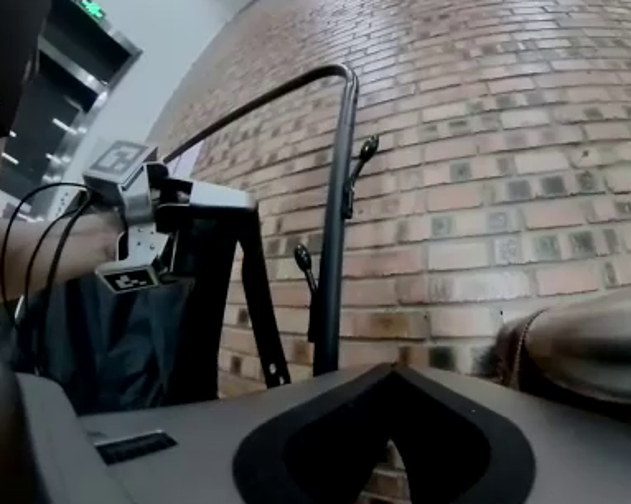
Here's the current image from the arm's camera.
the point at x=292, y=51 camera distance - 112.5 cm.
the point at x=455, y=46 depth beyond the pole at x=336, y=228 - 26.3 cm.
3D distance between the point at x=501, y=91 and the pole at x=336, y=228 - 58.0 cm.
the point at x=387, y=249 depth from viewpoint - 49.6 cm.
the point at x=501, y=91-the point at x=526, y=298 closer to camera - The point at x=526, y=298.
